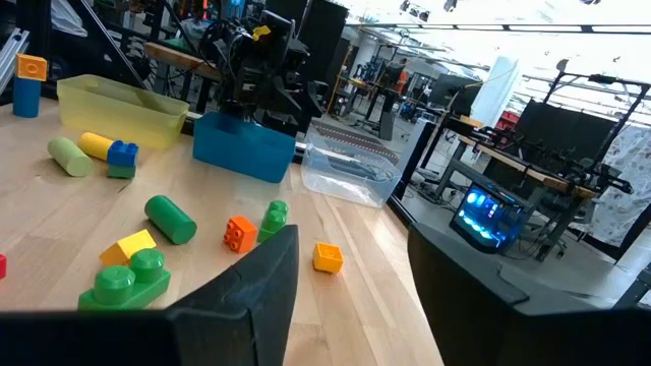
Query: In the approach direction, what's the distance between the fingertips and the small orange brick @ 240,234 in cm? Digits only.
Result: 24.0
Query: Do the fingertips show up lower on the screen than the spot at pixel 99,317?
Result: no
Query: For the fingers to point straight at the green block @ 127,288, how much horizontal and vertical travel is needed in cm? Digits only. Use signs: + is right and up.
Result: -15.6, -10.7
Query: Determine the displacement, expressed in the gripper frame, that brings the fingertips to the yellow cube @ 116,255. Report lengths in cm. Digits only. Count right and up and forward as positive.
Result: -18.7, -10.4, 15.0
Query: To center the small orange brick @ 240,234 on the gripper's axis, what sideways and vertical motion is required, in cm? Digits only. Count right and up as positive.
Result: -10.1, -13.3
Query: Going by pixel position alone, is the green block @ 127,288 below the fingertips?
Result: yes
